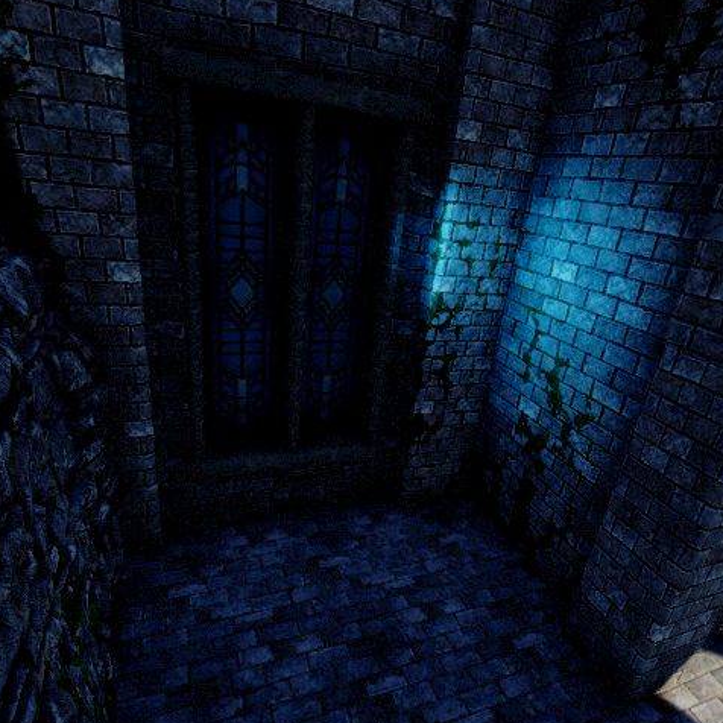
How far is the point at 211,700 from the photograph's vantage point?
3.71 metres

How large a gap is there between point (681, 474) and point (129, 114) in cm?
509

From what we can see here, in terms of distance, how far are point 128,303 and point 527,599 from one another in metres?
4.87

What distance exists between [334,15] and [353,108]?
2.33 ft

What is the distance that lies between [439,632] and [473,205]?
4263 millimetres

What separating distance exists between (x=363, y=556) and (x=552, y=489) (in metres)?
2.21

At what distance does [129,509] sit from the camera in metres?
4.99

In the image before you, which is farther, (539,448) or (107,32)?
(539,448)

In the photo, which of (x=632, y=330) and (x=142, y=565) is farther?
(x=142, y=565)

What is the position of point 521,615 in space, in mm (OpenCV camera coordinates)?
(1646, 2609, 4717)

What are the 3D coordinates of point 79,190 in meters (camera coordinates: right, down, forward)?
(-2.14, -1.29, 3.94)

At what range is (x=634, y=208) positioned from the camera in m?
4.15

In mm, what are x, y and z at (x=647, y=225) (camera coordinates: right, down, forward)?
(2411, -1123, 4031)

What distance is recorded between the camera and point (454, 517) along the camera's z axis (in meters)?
6.15

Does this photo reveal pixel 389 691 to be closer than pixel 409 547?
Yes

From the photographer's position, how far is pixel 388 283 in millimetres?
5284

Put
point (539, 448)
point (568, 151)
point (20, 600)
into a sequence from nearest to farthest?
point (20, 600), point (568, 151), point (539, 448)

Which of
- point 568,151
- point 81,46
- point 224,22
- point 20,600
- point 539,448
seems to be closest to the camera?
point 20,600

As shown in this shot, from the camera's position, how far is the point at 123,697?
12.1 ft

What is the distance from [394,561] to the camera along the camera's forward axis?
531 centimetres

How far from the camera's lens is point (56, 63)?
3.65 m

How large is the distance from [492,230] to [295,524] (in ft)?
13.3

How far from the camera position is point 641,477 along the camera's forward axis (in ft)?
12.3
